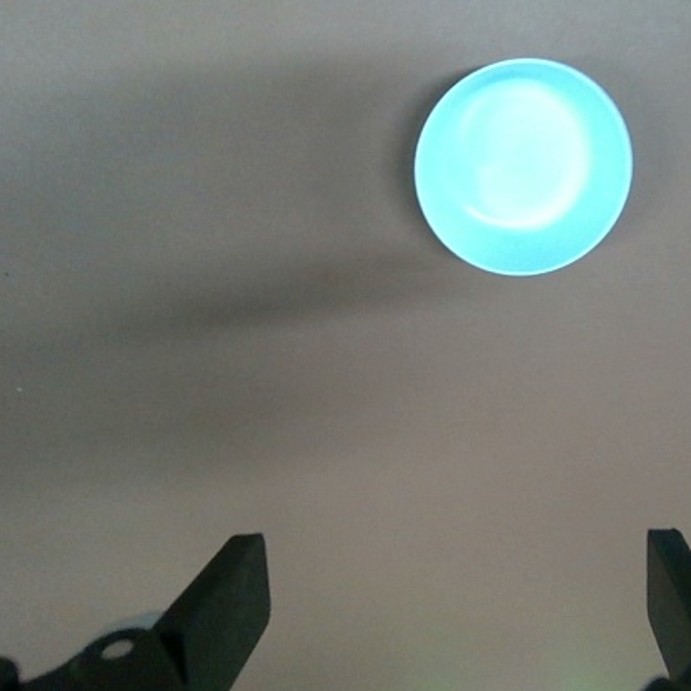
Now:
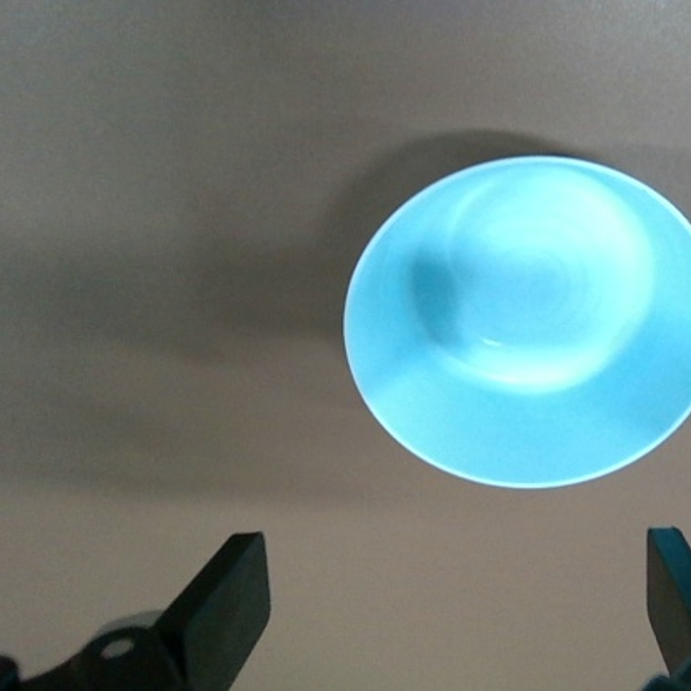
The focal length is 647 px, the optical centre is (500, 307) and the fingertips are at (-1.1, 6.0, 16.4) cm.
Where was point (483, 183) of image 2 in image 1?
[480, 94]
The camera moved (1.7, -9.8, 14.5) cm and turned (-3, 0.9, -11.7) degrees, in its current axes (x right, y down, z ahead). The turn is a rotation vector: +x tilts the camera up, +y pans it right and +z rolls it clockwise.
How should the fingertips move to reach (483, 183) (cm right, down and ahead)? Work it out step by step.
In image 1: (480, 94)
Lens distortion: small
Without the rotation = (480, 94) rotated by (3, -0.9, 11.7) degrees = (517, 55)
Shift in y = 55 - 183 = -128 px
Pixels from centre = 55 - 307 = -252 px
Depth = (focal length * move down - pixels from centre * move ahead) / shift = (647 * (-9.8) - (-252) * 14.5) / (-128) = (-6340.6 - (-3654)) / (-128) = -2686.6 / (-128) = 21.0 cm
Right of the camera = (x - centre x) * depth / focal length = (483 - 500) * 21.0 / 647 = -0.6 cm
Down from the camera = (y - centre y) * depth / focal length = (183 - 307) * 21.0 / 647 = -4.0 cm
From the fingertips = (right, down, depth) - fingertips = (-0.6, -4.0, 21.0) - (-1.1, 6.0, 16.4) = (0.5, -10.0, 4.6) cm
Between the fingers? no
